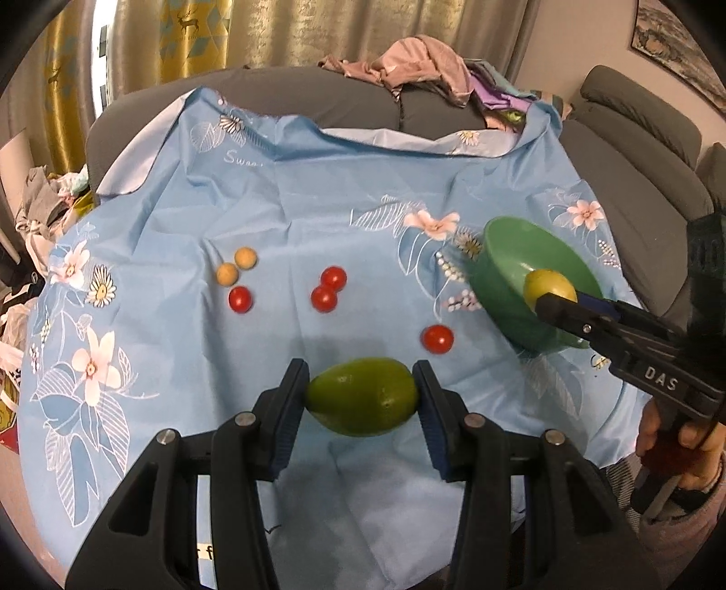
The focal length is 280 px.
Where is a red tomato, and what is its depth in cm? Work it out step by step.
Position in the image: (437, 339)
Edges: (420, 339), (453, 339)
Size in pixels = 453 - 420 = 33 px
Actual size ≈ 3.4 cm
Depth = focal length · actual size / size in pixels = 280 · 3.4 / 33 = 28.8 cm
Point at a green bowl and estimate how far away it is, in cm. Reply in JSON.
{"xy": [517, 246], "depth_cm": 38.1}
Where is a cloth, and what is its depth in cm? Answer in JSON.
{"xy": [213, 179], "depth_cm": 39.7}
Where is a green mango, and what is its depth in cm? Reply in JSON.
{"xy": [361, 396], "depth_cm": 9.5}
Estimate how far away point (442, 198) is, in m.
0.49
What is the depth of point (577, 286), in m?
0.33
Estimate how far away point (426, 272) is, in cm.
34.8
